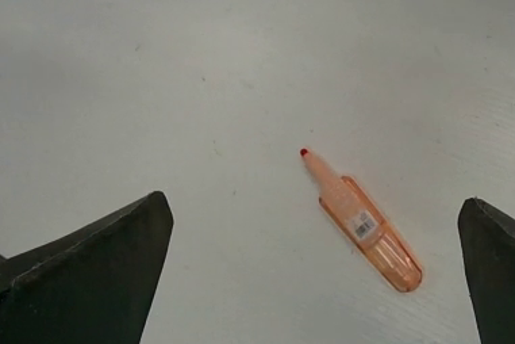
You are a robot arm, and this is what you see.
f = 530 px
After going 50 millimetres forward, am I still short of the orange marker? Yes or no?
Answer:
yes
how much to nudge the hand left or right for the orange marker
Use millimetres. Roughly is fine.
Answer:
right: 12 millimetres
